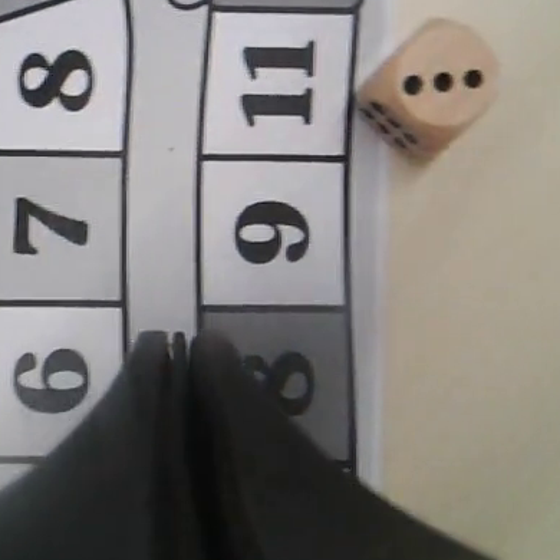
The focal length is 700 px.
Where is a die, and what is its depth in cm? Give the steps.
Pixel: (434, 86)
Edges: (382, 137), (483, 39)
Span in the image = sqrt((483 - 382)^2 + (137 - 39)^2) = 141 px
True span ≈ 3.7 cm
Depth = focal length * true span / span in the image = 700 * 3.7 / 141 = 18.4 cm
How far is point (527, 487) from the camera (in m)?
0.209
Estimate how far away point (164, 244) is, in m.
0.214
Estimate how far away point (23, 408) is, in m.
0.213
